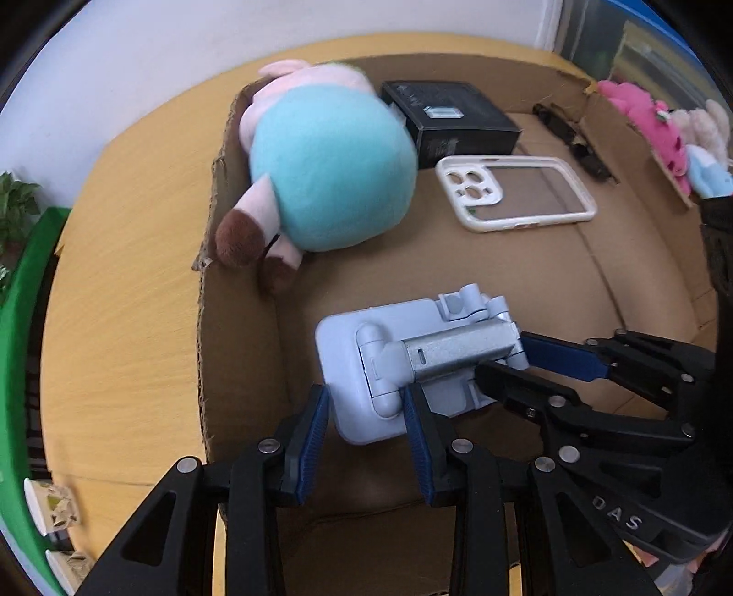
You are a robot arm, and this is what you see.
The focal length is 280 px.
By my estimate, the cardboard sheet at x=596, y=284 is 166mm from the camera.
The 3D distance between the plush pig at x=321, y=170 and the white phone case at x=518, y=193 comes to 178mm.
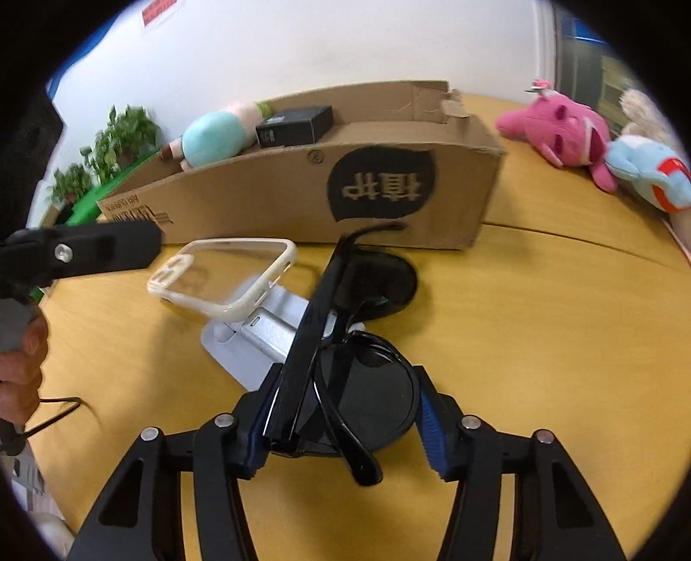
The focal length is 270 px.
By my estimate, the black plastic sunglasses at x=346, y=367 are 116mm from the camera.
The 3D distance between the black plastic sunglasses at x=346, y=367 and the yellow wooden table at x=540, y=345 comes to 118mm.
